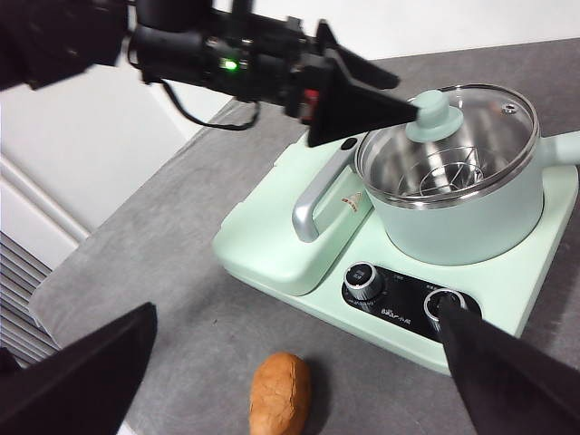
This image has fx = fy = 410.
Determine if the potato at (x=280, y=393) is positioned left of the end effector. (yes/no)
Yes

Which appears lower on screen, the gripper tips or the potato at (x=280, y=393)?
The potato at (x=280, y=393)

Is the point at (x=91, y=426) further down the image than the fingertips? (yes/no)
Yes

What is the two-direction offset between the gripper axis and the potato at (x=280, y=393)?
1.6 cm left / 22.0 cm down

